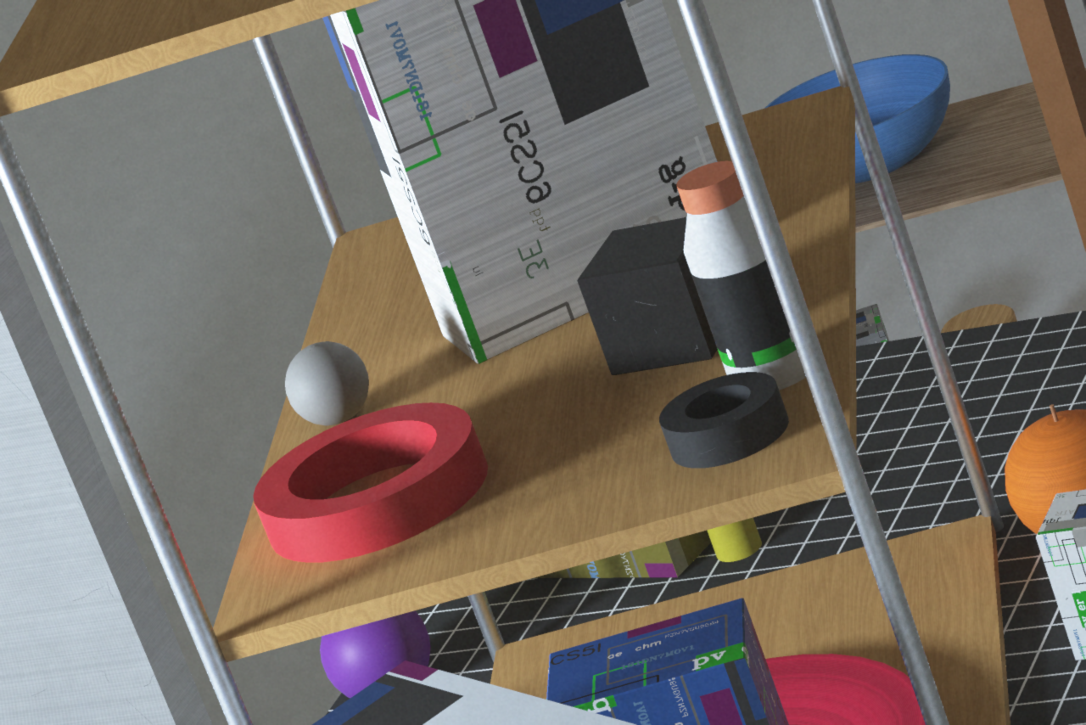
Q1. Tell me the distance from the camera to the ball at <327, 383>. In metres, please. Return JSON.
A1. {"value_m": 1.99}

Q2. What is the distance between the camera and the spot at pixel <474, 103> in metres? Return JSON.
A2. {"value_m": 1.99}

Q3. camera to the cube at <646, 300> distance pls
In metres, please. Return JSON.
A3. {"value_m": 1.93}

